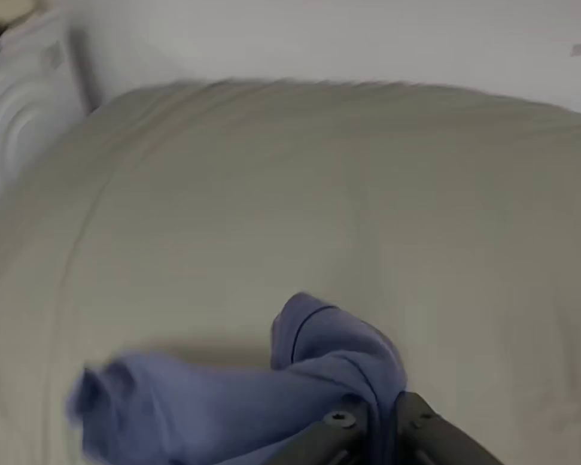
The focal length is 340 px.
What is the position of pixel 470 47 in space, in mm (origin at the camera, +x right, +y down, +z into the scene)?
(468, -534, 770)

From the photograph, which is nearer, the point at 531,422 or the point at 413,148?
the point at 531,422

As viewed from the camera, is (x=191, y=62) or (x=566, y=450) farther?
(x=191, y=62)

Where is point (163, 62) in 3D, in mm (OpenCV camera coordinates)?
(-432, -531, 978)

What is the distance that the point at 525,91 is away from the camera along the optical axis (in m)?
0.800

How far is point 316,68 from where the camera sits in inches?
36.14

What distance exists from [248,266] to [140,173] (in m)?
0.371

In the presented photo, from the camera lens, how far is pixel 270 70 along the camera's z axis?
3.111ft

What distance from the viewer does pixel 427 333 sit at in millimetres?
328

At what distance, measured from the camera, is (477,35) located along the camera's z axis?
741 millimetres

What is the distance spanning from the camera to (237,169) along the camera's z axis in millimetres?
615

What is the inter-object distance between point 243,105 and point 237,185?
389mm

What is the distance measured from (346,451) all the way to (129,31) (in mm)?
1225

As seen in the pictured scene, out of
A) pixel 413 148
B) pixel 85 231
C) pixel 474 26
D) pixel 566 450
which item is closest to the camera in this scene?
pixel 566 450

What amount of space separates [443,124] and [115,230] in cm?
69.6

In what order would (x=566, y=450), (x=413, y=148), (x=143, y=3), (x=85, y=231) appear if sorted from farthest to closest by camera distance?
(x=143, y=3)
(x=413, y=148)
(x=85, y=231)
(x=566, y=450)

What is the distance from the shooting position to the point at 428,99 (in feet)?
2.704

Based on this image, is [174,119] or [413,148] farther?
[174,119]

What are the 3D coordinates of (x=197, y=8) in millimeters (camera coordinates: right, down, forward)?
(-310, -643, 853)

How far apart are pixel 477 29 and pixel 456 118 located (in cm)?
30.7

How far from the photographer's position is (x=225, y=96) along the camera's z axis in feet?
3.101

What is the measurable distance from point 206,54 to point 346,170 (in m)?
0.677

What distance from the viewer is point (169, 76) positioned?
3.305 ft
